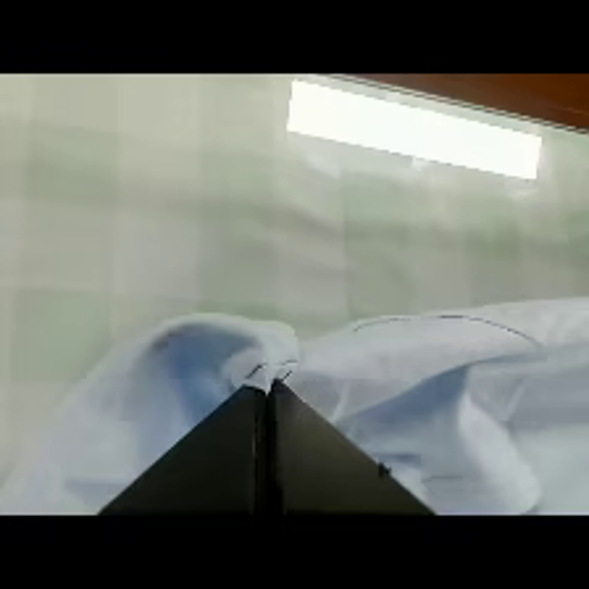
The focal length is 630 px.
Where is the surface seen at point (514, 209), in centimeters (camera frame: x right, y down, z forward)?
(14.5, -5.8, 38.4)

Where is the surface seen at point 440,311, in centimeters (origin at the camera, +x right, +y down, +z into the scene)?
(8.9, 0.4, 34.1)

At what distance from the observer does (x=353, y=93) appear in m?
0.363

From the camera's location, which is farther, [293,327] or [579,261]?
[579,261]

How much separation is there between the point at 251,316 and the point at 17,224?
4.40 inches

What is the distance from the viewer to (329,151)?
346mm

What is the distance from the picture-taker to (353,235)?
0.335m

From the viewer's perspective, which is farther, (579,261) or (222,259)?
(579,261)

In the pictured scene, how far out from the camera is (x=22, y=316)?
0.264m

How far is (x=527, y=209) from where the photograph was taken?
1.271ft

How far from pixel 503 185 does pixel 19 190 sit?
275mm

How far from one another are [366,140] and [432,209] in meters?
0.054

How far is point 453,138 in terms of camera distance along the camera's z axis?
0.383 m

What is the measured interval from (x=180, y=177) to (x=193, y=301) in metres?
0.063

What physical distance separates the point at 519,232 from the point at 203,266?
19.9 centimetres

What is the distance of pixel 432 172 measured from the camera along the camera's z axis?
36.8 cm

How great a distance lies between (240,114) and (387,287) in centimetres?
12.0

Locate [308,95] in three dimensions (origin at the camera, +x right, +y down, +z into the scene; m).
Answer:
(0.019, -0.116, 0.350)

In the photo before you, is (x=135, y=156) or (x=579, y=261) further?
(x=579, y=261)

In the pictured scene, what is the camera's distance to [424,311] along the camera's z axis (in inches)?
13.39

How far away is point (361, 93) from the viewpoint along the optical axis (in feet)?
1.198
